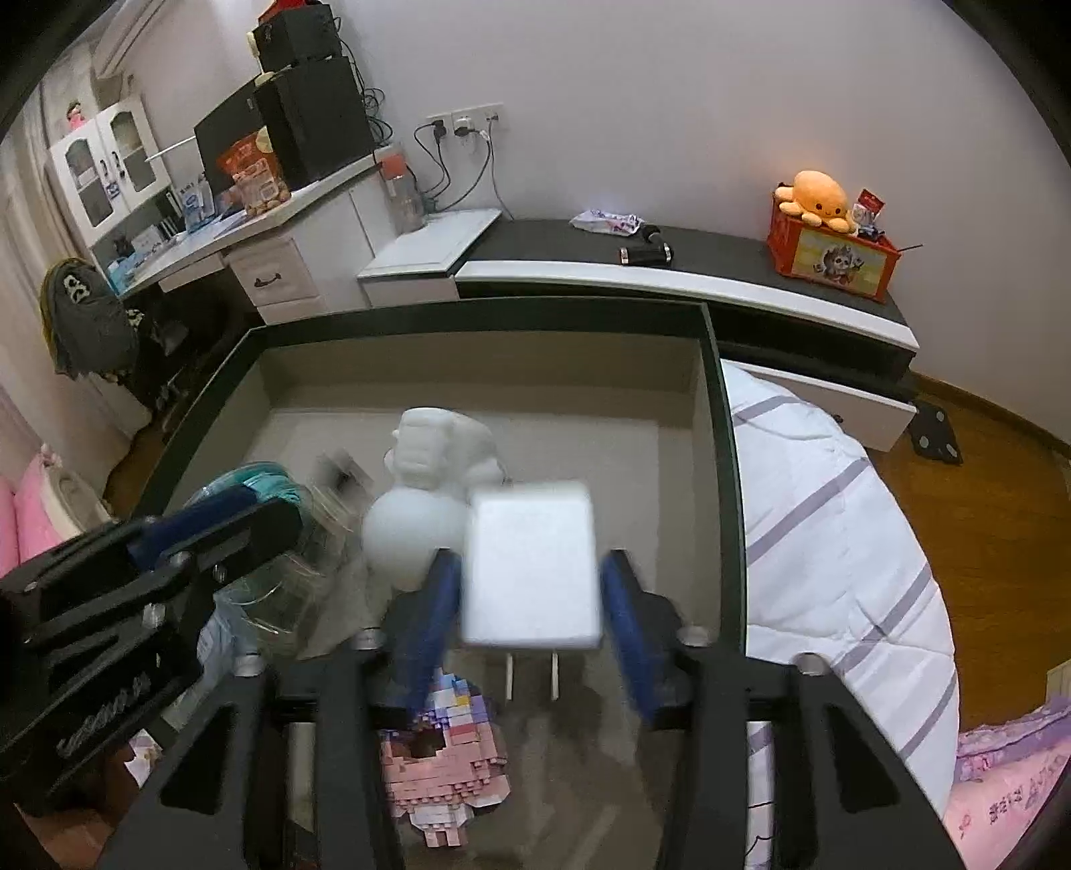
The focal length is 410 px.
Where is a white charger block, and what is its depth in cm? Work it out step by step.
Pixel: (529, 590)
Opposite edges: (465, 565), (596, 565)
Size in pixels = 596 - 465 = 131 px
Physical size ≈ 3.6 cm
Distance = focal length × physical size / size in pixels = 410 × 3.6 / 131 = 11.3 cm
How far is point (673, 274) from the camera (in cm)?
83.0
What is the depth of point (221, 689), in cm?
5.3
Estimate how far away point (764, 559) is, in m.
0.15
